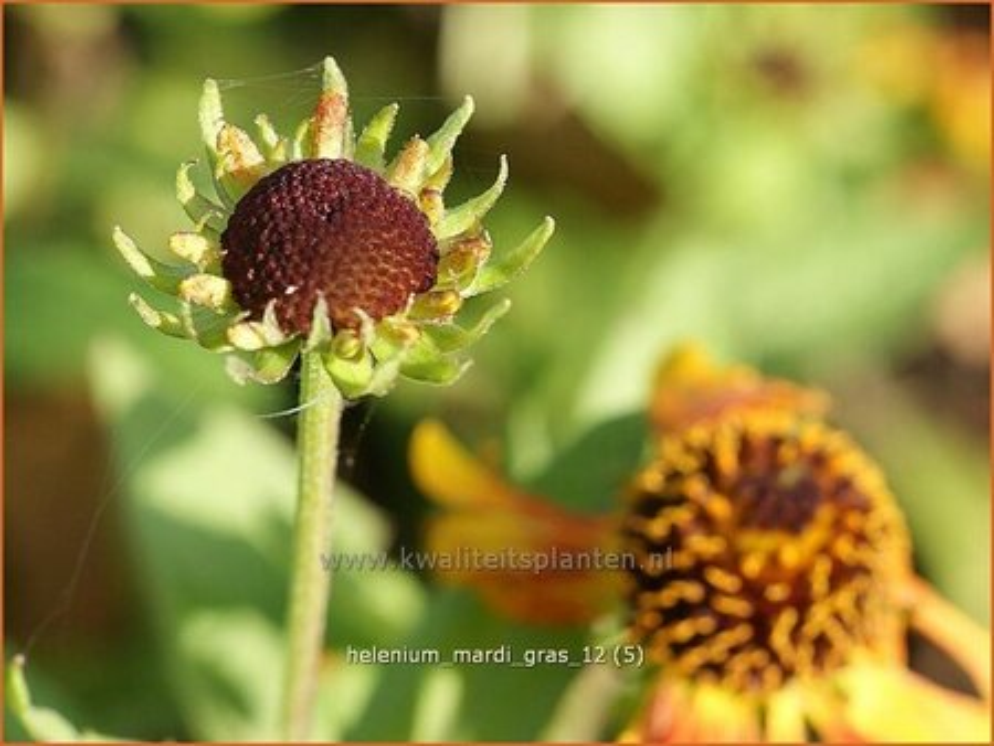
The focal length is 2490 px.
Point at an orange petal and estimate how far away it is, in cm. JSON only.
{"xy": [721, 391], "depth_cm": 19.2}
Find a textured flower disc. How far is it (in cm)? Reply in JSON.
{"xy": [763, 552], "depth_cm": 17.5}
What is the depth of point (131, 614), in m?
0.23
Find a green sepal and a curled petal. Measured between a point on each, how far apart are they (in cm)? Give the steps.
Green sepal: at (210, 135), depth: about 13.6 cm
Curled petal: at (511, 533), depth: about 18.9 cm
Difference across the image: about 3.0 cm
Depth difference = 18.9 - 13.6 = 5.3 cm
Straight-line distance = sqrt(difference across the image^2 + depth difference^2) = sqrt(3.0^2 + 5.3^2) = 6.1 cm
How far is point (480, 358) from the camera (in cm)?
24.0
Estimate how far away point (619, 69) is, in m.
0.25
